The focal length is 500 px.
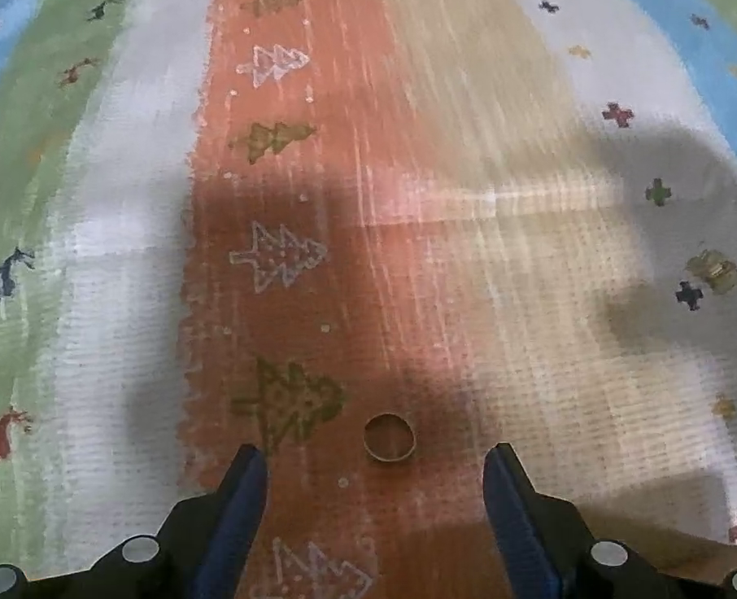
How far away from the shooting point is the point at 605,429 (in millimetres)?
180

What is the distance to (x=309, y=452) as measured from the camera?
0.571 ft

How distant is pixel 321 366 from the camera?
0.190 metres

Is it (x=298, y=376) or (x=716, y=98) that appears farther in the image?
(x=716, y=98)

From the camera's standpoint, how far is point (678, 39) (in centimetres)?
28.3

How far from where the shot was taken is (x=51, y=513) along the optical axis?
163 mm

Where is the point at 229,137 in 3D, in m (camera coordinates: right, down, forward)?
(-0.070, -0.082, 0.238)

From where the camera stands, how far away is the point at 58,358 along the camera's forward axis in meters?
0.190

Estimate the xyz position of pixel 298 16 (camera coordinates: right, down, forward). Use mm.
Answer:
(-44, -182, 282)

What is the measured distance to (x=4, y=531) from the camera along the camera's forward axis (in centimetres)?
15.8

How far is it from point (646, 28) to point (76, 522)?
0.447 meters

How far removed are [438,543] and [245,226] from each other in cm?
15.3

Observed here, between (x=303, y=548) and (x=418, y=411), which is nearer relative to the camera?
(x=303, y=548)

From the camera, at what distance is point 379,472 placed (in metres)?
0.172

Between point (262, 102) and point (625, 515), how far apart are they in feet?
0.855

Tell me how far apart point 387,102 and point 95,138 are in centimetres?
16.3

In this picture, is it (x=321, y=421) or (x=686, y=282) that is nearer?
(x=321, y=421)
